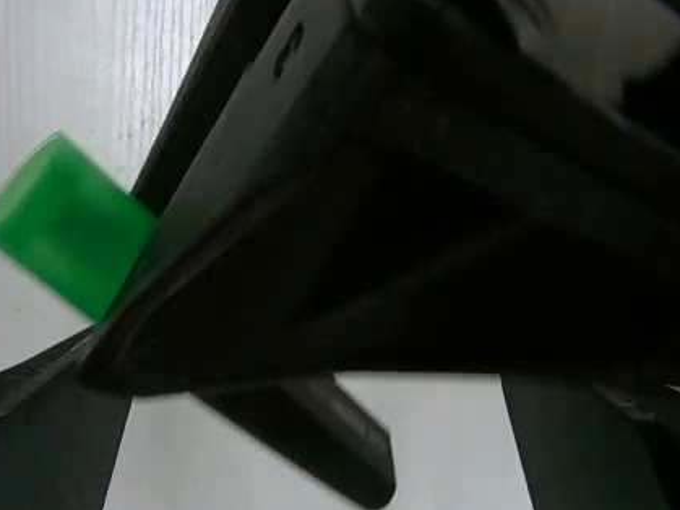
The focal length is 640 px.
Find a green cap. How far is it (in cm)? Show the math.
Pixel: (57, 218)
Edges: (35, 275), (108, 177)
Span in pixels = √((108 - 35)² + (275 - 177)²) = 122 px
Actual span ≈ 1.8 cm
Depth = focal length × actual span / span in pixels = 640 × 1.8 / 122 = 9.4 cm
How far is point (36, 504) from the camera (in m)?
0.10
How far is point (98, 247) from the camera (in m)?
0.10
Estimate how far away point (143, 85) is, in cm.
27.5
